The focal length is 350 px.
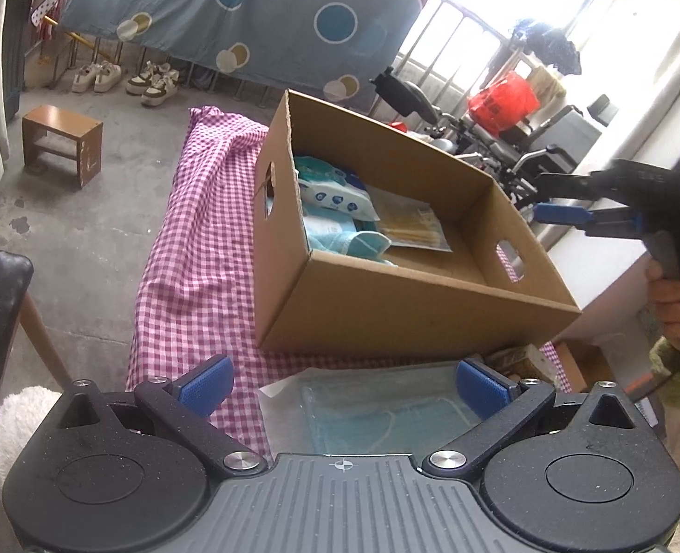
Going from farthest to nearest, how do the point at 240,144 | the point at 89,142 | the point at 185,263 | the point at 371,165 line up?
1. the point at 89,142
2. the point at 371,165
3. the point at 240,144
4. the point at 185,263

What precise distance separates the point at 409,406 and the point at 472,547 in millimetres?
254

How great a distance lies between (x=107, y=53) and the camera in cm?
117.7

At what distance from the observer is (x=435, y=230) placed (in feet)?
1.545

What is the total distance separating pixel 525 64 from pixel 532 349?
6.481ft

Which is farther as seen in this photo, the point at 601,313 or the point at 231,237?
the point at 601,313

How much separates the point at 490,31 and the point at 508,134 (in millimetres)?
610

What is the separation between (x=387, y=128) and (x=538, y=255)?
0.264m

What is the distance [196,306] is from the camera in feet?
0.865

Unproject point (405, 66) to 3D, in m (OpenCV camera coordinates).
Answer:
(0.335, -1.085, 1.542)

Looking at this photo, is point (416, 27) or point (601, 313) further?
point (416, 27)

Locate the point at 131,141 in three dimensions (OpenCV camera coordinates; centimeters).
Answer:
(-75.4, -48.6, 102.5)

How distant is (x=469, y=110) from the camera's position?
1.335 metres

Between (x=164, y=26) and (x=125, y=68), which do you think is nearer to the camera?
(x=164, y=26)

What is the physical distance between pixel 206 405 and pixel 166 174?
3.615ft

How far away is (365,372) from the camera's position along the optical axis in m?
0.284

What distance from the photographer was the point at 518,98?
1189mm

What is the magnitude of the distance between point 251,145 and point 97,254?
22.33 inches

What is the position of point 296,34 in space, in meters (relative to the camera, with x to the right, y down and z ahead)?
(-0.205, -1.110, 1.309)

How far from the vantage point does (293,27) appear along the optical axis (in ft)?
4.198

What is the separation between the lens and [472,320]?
28.9 centimetres

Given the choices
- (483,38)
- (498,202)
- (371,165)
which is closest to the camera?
(371,165)

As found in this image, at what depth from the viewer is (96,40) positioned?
1094 millimetres
